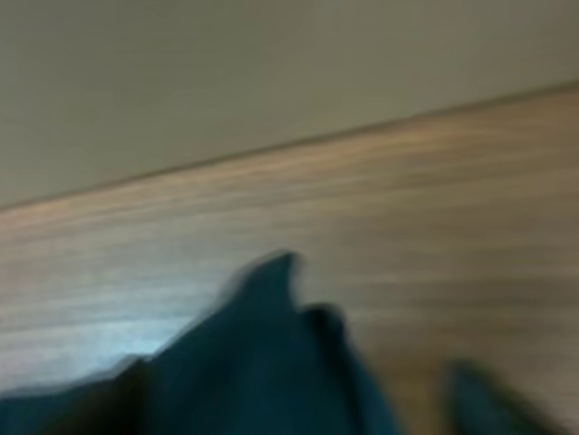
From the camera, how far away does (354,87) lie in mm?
254

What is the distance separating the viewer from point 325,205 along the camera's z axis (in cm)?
29.3

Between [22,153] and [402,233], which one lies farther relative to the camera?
[22,153]

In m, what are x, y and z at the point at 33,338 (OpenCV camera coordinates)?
(-0.174, 0.082, 0.348)

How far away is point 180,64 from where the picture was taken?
0.23 m

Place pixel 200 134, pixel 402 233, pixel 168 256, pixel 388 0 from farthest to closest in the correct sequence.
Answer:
pixel 168 256
pixel 200 134
pixel 402 233
pixel 388 0

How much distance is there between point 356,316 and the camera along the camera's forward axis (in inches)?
10.58

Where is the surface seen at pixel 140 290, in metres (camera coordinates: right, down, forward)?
(-0.094, 0.047, 0.325)

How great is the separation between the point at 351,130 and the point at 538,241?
121 millimetres

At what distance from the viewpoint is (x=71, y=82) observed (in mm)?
237

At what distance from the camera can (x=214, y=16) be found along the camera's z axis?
197 mm

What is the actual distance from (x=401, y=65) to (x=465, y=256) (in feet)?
0.34

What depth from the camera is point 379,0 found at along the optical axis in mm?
192

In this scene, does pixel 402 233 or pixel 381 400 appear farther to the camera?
pixel 402 233

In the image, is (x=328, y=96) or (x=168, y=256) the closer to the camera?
(x=328, y=96)

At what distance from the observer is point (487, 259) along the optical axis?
25.1 centimetres

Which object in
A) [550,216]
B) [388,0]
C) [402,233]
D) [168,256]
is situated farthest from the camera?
[168,256]

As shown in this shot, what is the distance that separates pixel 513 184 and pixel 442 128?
0.05m

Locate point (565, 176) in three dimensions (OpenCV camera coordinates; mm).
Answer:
(141, -21, 247)

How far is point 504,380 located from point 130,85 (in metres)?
0.23

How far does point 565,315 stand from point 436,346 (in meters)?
0.06

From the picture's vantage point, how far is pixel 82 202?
36.5cm

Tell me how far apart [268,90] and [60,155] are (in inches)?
5.81
